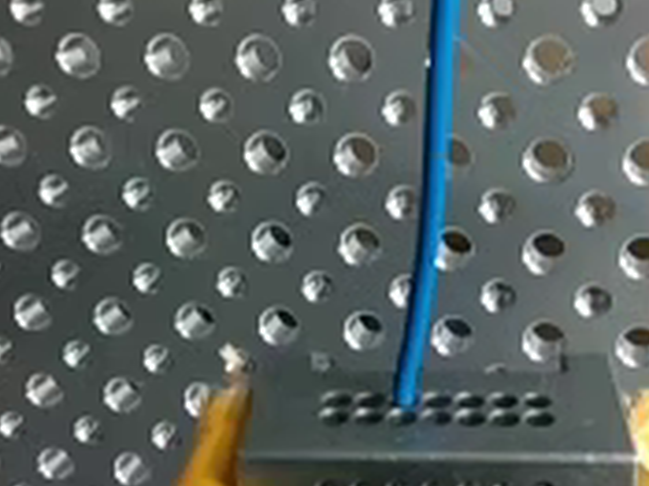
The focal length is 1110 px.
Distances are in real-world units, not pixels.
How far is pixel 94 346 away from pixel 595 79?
0.132 metres

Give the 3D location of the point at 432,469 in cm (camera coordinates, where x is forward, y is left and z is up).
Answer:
(11.3, -1.1, -2.3)

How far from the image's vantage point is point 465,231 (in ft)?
0.768

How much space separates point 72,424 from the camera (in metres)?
0.278

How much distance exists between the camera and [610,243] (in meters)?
0.227

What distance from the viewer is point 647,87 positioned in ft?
0.705

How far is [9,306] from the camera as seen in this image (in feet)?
0.889

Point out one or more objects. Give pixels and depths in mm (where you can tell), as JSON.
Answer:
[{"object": "connector", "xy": [443, 421], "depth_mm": 119}, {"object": "blue cable", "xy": [439, 113]}]

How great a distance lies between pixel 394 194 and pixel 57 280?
84mm

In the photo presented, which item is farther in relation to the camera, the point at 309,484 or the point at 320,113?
the point at 320,113

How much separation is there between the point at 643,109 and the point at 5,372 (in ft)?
0.535

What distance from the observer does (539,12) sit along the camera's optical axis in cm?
21.6

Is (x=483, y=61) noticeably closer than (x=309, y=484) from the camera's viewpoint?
No

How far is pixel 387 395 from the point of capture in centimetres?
12.3

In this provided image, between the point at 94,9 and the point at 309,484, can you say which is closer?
the point at 309,484

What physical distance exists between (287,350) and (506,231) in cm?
5.9

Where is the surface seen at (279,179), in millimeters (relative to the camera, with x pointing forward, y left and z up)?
(242, 9, 14)

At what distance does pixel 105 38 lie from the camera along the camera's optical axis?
0.795 feet
